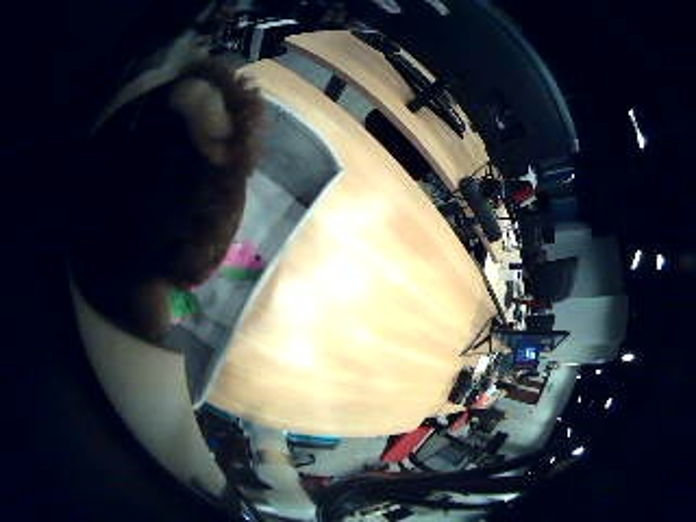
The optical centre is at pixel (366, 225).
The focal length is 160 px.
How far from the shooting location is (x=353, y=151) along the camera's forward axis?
0.372m

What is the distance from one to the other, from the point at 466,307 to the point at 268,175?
0.771 metres

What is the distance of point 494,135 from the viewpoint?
0.382 m

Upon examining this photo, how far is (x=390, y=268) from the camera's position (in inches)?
15.33

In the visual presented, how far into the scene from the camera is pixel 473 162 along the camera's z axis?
0.591 metres

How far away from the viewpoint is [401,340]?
15.14 inches

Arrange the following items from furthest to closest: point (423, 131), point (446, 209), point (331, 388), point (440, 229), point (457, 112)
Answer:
point (446, 209)
point (457, 112)
point (440, 229)
point (423, 131)
point (331, 388)

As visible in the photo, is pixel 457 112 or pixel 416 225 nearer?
pixel 416 225

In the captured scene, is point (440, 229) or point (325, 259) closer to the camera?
point (325, 259)

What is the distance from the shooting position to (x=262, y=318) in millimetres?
242

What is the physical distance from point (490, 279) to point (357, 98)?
6.487 ft

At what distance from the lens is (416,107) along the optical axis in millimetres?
384

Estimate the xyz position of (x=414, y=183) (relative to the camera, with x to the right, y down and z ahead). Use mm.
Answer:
(154, -171, 468)

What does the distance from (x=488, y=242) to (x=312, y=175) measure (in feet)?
2.280

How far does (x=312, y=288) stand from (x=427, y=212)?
0.393 m

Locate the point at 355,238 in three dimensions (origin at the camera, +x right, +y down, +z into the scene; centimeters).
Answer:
(-1.7, -0.3, 35.2)

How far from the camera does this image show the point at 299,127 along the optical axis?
0.512ft

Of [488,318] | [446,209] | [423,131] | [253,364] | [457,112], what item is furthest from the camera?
[446,209]

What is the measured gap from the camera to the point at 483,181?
464mm

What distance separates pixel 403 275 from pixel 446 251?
0.708 feet

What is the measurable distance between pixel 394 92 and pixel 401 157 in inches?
17.60

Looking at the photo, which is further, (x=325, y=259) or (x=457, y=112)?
(x=457, y=112)

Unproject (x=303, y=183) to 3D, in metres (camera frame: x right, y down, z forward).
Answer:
(-0.094, -0.087, 0.237)
